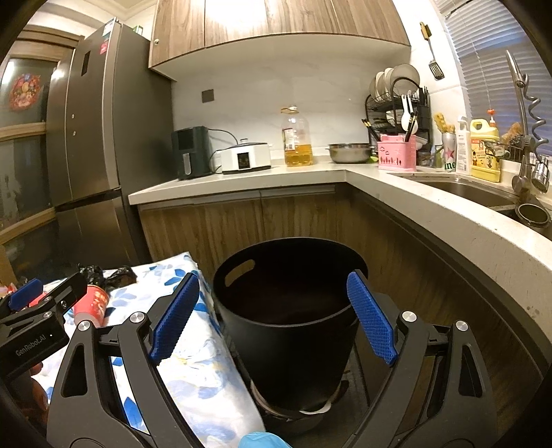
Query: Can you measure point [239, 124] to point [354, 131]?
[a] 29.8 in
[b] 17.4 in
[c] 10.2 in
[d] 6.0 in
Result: a
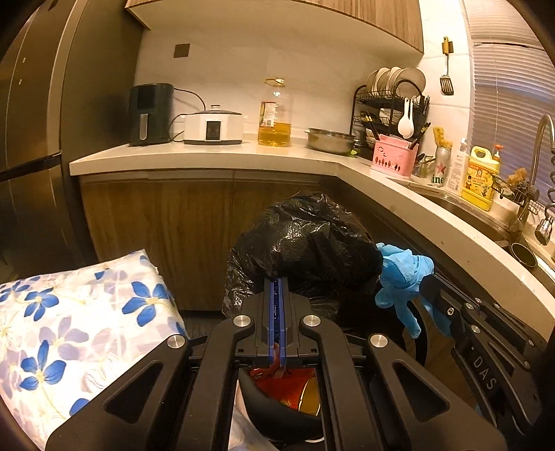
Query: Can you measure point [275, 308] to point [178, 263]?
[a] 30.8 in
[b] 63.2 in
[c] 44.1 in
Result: a
